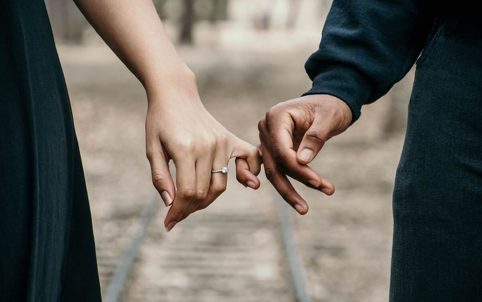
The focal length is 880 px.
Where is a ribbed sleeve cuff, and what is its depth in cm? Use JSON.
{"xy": [342, 86], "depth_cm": 96.1}
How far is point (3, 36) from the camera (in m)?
0.688
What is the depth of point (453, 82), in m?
0.861
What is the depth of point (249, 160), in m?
0.856
